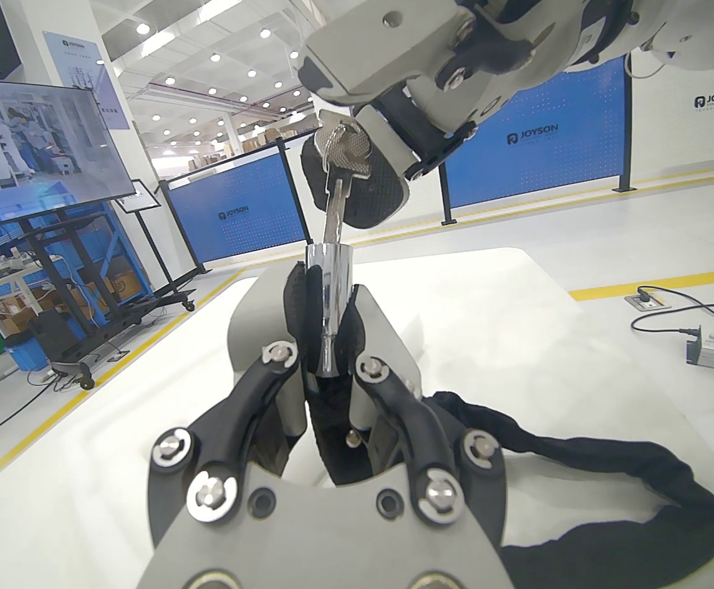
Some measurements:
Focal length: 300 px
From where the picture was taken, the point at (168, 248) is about 321.7cm away.
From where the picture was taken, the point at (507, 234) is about 240.6cm away.
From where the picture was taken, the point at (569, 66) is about 15.2cm away.
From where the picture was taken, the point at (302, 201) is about 307.8cm away.
